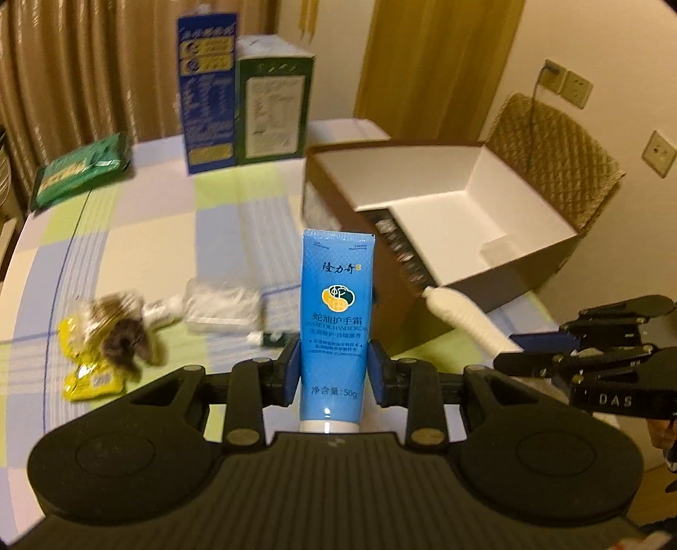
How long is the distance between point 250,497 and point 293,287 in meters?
0.335

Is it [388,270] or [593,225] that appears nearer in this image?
[388,270]

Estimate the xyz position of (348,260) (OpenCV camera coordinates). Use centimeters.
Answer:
(0.6, -0.5, 14.6)

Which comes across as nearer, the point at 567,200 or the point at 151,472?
the point at 151,472

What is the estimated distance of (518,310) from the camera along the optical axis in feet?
1.300

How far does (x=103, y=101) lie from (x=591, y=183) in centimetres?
173.0

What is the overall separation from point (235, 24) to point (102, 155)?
0.326 m

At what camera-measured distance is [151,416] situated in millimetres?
60

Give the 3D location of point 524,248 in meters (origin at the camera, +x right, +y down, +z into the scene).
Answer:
(0.322, -0.039, 0.470)

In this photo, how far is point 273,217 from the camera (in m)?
0.448

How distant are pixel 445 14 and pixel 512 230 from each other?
0.577 m

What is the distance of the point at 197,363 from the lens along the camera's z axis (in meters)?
0.292

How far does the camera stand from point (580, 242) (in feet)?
2.302

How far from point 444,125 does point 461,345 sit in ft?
2.472

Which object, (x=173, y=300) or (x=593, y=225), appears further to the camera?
(x=593, y=225)

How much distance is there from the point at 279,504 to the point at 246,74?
508mm

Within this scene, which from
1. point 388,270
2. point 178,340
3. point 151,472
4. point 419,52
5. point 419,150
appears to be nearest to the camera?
point 151,472

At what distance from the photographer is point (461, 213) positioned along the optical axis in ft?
1.709

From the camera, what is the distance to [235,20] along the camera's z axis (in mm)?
326

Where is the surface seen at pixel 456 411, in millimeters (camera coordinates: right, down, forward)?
(125, 146, 289)

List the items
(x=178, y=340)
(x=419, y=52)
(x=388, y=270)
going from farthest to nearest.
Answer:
(x=419, y=52) > (x=178, y=340) > (x=388, y=270)

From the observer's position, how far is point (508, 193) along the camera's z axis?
47.5 cm

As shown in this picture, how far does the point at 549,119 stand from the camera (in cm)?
64.6
